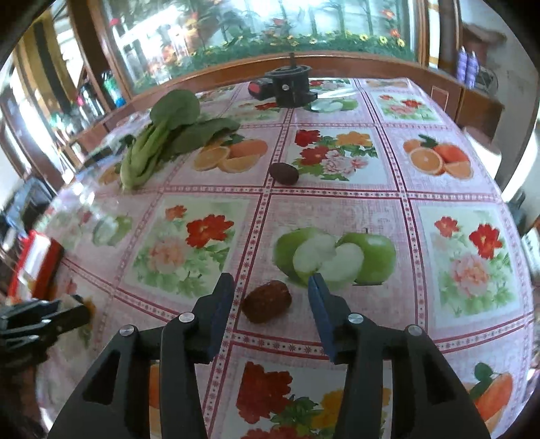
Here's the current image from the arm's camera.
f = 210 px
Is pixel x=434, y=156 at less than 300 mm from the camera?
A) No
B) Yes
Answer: B
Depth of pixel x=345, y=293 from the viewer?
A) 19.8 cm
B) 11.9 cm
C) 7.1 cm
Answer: B
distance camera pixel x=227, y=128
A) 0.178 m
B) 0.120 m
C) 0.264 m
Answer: C
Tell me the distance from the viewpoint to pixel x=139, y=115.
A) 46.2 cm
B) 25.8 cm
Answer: A
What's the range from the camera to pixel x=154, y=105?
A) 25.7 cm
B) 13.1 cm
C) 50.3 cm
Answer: A
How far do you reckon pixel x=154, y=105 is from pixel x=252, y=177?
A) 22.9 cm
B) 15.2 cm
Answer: A
